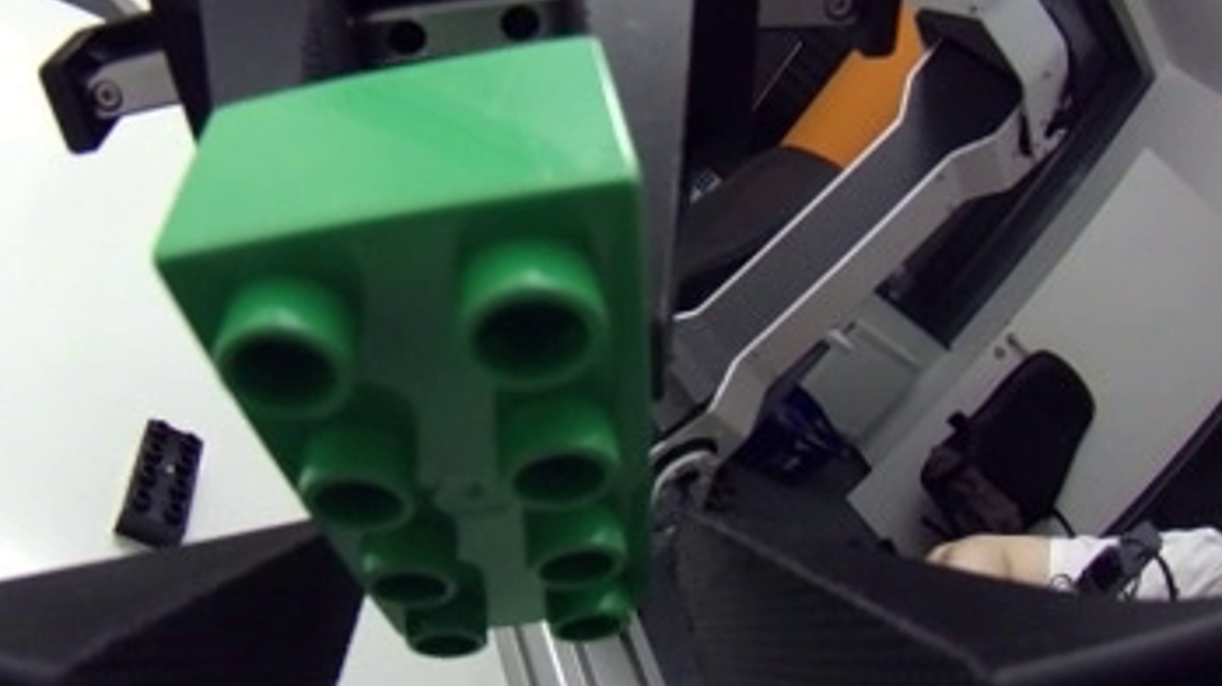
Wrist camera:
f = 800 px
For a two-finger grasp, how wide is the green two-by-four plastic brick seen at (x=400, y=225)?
2.8 cm
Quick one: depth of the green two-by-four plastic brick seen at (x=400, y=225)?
4.7 cm
